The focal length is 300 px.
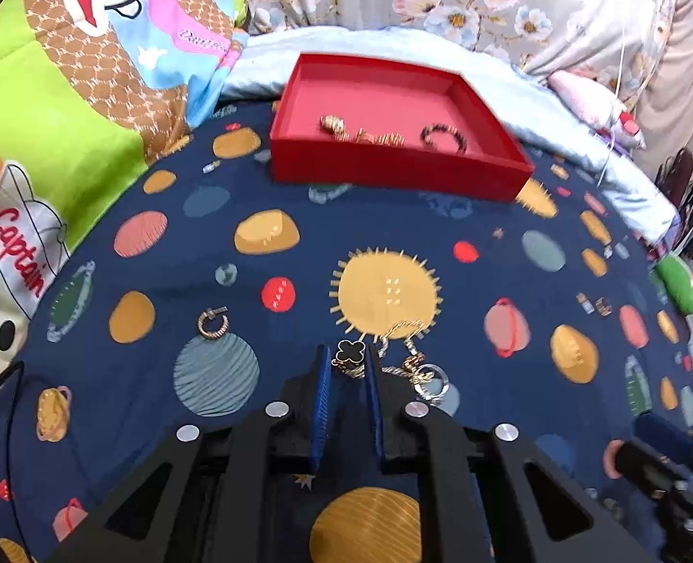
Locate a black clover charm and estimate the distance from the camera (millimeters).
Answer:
(350, 352), 140 millimeters

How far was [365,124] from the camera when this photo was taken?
0.986 ft

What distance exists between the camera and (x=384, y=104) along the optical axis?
1.097 feet

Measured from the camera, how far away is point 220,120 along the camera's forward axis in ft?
1.100

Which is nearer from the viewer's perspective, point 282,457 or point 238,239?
point 282,457

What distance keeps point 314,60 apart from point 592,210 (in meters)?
0.448

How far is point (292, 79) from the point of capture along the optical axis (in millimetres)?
274

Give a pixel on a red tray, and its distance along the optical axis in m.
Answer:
(298, 166), 0.225 m

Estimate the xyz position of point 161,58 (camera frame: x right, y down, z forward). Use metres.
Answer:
(-0.293, -0.351, 0.295)

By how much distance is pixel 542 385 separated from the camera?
14.6cm

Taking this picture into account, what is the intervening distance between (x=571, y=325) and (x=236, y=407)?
23.1 centimetres

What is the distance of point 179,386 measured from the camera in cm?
12.7

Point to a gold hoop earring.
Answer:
(212, 325)

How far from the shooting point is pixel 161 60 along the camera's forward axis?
29.4cm

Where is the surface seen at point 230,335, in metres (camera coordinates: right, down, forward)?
(-0.063, 0.030, 0.149)

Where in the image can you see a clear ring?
(430, 382)

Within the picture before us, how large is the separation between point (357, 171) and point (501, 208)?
14.3 cm

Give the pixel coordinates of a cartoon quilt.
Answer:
(59, 109)

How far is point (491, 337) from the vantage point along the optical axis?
0.544 feet

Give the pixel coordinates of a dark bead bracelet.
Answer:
(444,138)

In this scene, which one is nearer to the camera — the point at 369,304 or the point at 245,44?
the point at 369,304

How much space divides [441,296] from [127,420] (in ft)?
0.651

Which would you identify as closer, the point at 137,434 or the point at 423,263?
the point at 137,434
